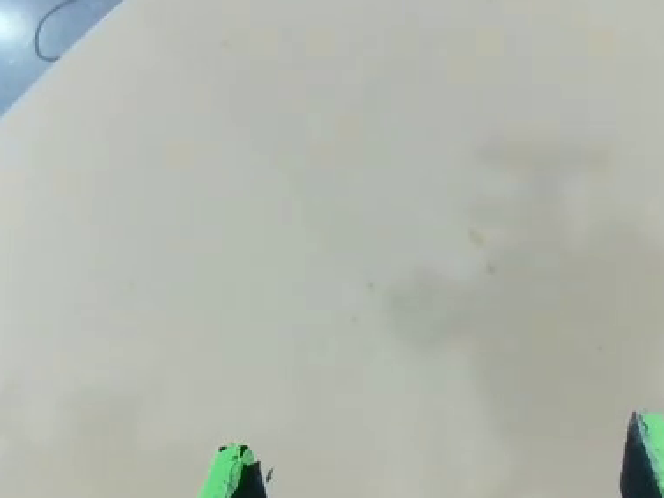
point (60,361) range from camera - 50.9 cm
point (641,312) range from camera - 39.7 cm
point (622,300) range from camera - 40.1 cm
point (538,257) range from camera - 41.7 cm
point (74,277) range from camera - 51.0 cm
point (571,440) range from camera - 40.2 cm
